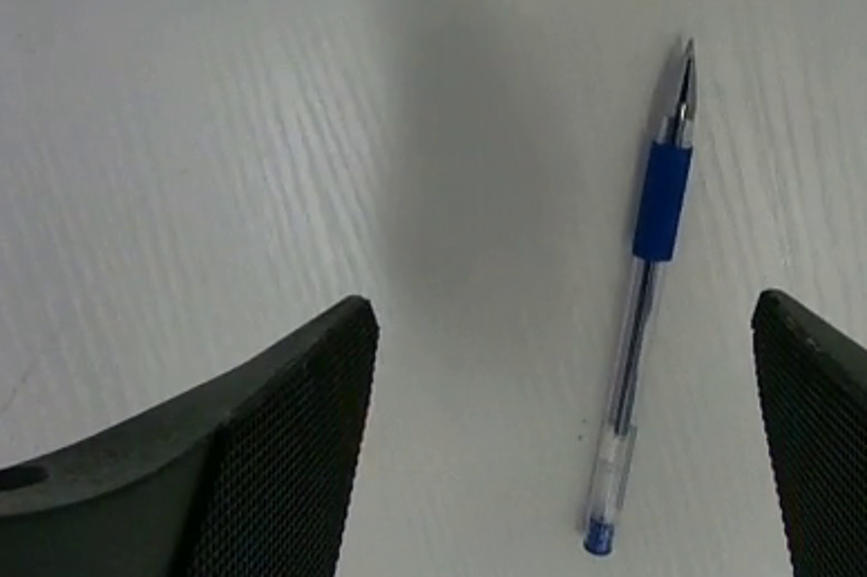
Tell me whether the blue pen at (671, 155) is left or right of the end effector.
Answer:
I'd say right.
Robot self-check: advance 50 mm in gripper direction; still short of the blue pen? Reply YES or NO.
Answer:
YES
